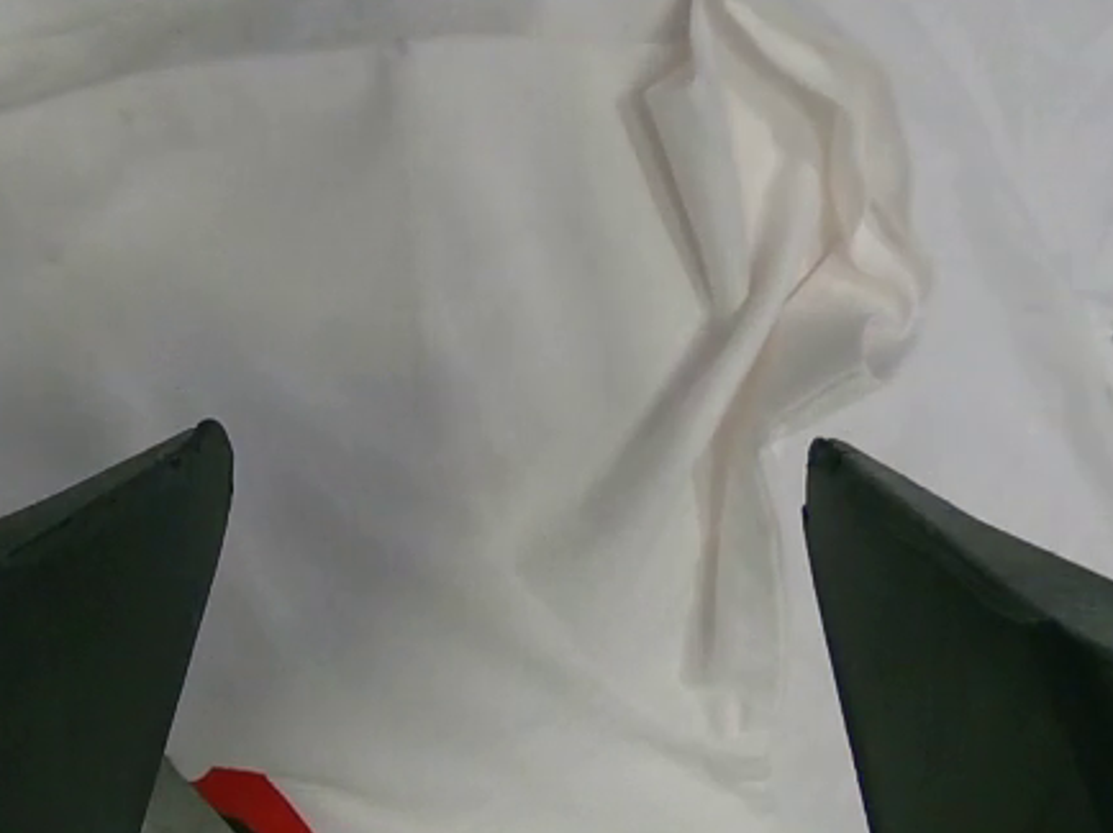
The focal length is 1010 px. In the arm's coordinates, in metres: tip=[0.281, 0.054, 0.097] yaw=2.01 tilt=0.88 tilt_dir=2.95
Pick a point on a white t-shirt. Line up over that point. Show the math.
White t-shirt: at (509, 114)
Where the gripper would land: (303, 351)
Offset right in the image ≈ 0.050 m
Offset up in the image ≈ 0.050 m
Image right, in the arm's axes = (cos(yaw), sin(yaw)) = (cos(2.01), sin(2.01)) = (-0.425, 0.905)
Image up, in the arm's axes = (-sin(yaw), cos(yaw)) = (-0.905, -0.425)
Move = offset right × image right + offset up × image up = 0.050 × (-0.425, 0.905) + 0.050 × (-0.905, -0.425) = (-0.067, 0.024) m
New position = tip + move = (0.281, 0.054) + (-0.067, 0.024) = (0.214, 0.078) m
Distance to move = √((-0.067)² + 0.024²) = 0.071 m
Lined up already (within 0.02 m)? 0.071 ≥ 0.02, so no
